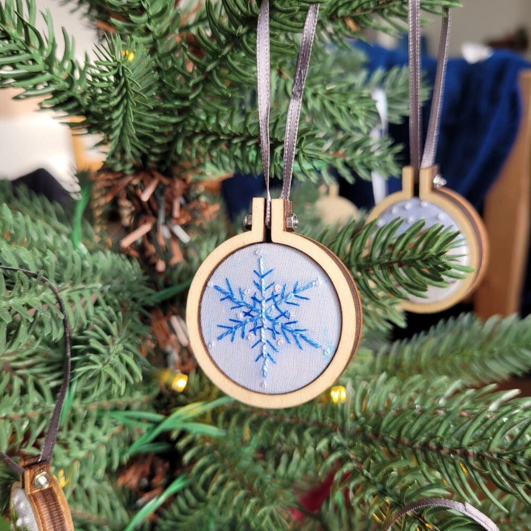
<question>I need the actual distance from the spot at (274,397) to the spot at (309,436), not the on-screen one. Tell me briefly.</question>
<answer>Around 2.3 cm, point to point.</answer>
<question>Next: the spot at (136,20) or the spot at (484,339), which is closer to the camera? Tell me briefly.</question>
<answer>It looks like the spot at (136,20) is nearer.</answer>
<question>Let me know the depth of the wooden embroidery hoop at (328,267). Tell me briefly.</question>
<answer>I'd say 19.7 cm.</answer>
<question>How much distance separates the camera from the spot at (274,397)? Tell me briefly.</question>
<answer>Close to 20.2 cm.</answer>
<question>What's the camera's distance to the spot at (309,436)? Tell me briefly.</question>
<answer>I'd say 21.8 cm.</answer>
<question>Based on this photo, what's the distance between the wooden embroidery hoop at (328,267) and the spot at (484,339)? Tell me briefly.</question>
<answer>Approximately 7.9 cm.</answer>
